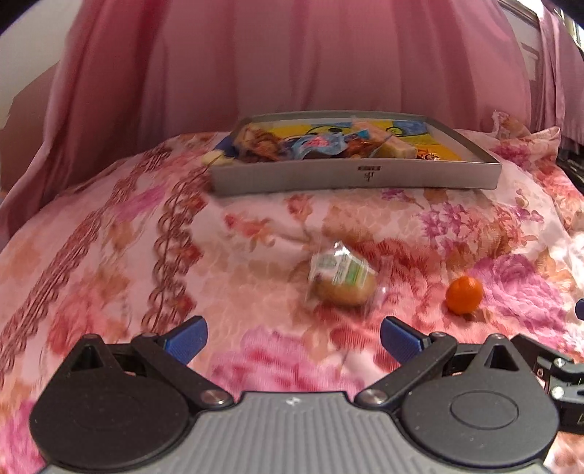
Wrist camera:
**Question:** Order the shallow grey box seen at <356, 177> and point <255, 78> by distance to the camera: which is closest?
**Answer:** shallow grey box seen at <356, 177>

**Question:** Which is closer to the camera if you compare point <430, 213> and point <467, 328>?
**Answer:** point <467, 328>

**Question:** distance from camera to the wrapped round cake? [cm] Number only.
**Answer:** 20.8

